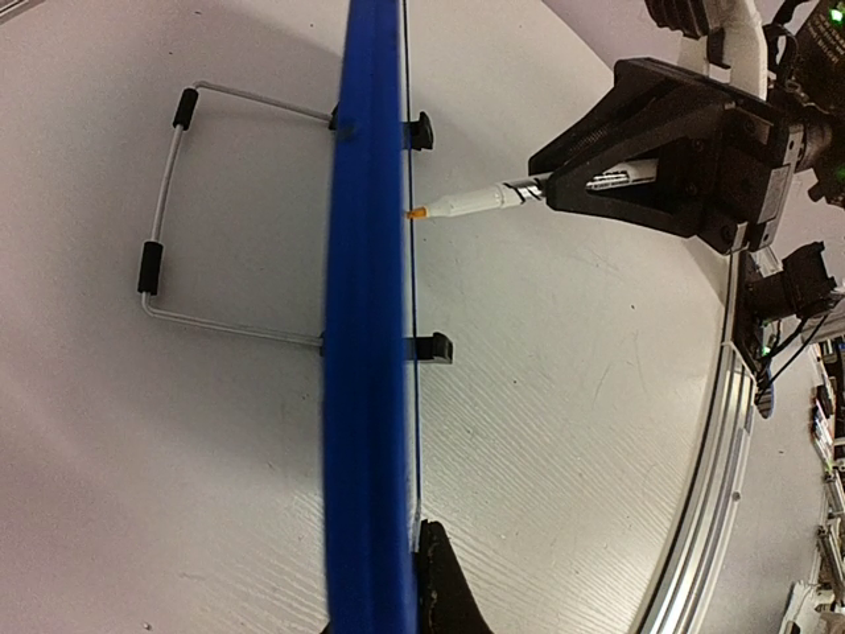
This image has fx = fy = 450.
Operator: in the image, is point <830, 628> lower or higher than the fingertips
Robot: lower
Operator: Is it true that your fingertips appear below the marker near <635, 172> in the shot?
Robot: yes
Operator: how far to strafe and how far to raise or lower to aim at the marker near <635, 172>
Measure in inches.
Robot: 3.8 inches to the right, then 2.6 inches up
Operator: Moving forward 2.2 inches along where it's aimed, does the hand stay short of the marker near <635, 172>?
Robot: yes
